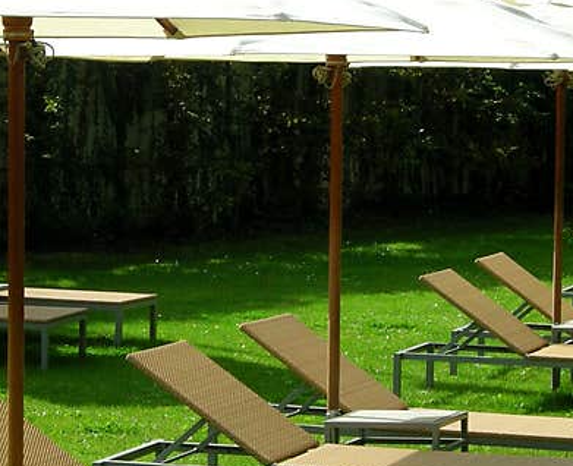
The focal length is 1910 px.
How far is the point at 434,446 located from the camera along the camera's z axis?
9611 millimetres

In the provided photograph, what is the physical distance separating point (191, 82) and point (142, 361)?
44.3 feet

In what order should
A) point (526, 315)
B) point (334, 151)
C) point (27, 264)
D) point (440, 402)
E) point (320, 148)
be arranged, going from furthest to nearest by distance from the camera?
point (320, 148)
point (27, 264)
point (526, 315)
point (440, 402)
point (334, 151)

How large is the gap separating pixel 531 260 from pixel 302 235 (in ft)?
10.7

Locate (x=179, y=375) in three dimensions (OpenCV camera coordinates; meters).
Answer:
(-0.51, 0.68, 9.13)

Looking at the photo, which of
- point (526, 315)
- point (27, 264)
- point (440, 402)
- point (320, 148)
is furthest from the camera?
point (320, 148)

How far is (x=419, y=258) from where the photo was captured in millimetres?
21461

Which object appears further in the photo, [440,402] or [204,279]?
[204,279]

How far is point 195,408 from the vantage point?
895 cm

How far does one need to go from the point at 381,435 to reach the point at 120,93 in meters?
11.8

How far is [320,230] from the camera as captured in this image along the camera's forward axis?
23.5m

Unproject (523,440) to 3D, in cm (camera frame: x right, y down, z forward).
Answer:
(122, 106, 978)

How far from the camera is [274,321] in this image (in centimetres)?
1073

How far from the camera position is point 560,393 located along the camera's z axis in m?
13.2

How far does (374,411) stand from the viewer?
1029 cm

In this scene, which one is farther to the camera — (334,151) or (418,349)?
(418,349)

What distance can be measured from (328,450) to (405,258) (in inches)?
479

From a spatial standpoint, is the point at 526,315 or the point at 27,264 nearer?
the point at 526,315

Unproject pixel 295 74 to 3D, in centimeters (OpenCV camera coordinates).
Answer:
(11, -192, 2329)

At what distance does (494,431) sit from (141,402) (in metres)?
3.27

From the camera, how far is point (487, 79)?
82.2 feet

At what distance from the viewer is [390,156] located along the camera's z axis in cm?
2439

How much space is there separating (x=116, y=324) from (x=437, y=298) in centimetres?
446
